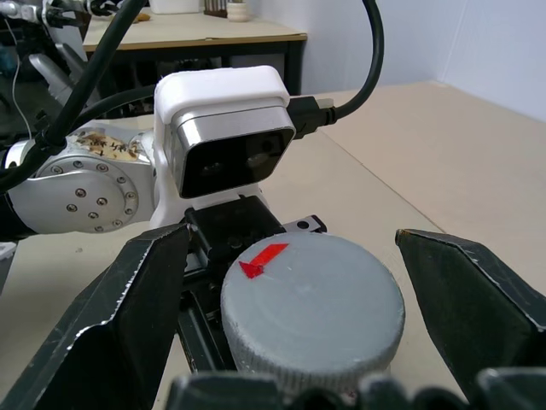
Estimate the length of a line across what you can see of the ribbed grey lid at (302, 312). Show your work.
Real span ≈ 4.2 cm
Edges: (222, 314), (404, 310)
Apparent span = √((404 − 222)² + (314 − 310)²) = 182 px
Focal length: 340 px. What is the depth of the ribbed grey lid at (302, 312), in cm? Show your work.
Distance = focal length × real span ÷ apparent span = 340 × 4.2 ÷ 182 = 7.8 cm
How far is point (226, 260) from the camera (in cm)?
13.5
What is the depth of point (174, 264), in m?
0.09
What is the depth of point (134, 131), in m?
0.20
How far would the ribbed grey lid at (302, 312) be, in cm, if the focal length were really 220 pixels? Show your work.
Distance = focal length × real span ÷ apparent span = 220 × 4.2 ÷ 182 = 5.1 cm
